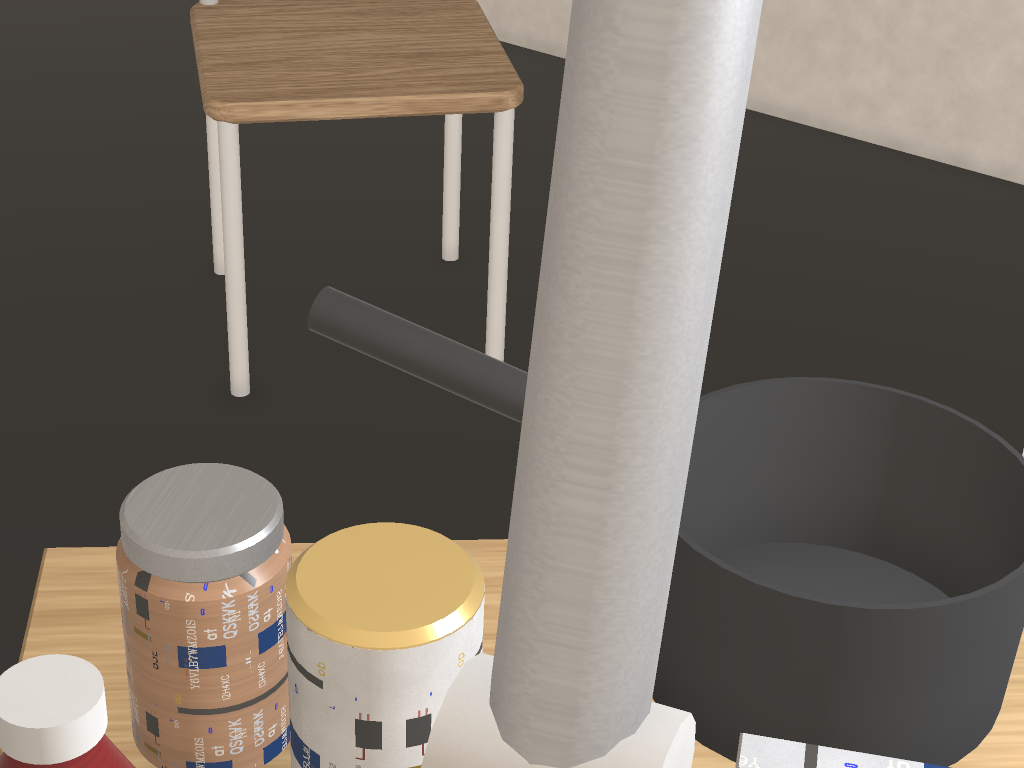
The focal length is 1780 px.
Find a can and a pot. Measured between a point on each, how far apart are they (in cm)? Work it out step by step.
Can: pixel (377, 642), depth ~ 63.1 cm
Pot: pixel (814, 528), depth ~ 86.1 cm
Gap across the image ~ 19.5 cm
Depth gap = 86.1 - 63.1 = 23.0 cm
Total distance = sqrt(gap across the image**2 + depth gap**2) = sqrt(19.5**2 + 23.0**2) = 30.2 cm
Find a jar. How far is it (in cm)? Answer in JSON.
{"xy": [205, 616], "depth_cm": 66.8}
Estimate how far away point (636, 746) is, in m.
0.490
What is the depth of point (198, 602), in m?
0.664
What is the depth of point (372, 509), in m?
2.380
